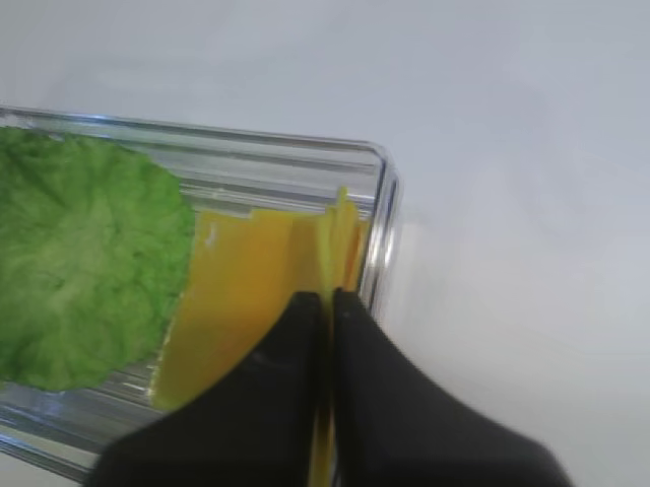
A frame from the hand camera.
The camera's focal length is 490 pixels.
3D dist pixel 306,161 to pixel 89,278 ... 12 centimetres
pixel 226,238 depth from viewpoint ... 22 centimetres
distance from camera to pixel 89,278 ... 23 centimetres
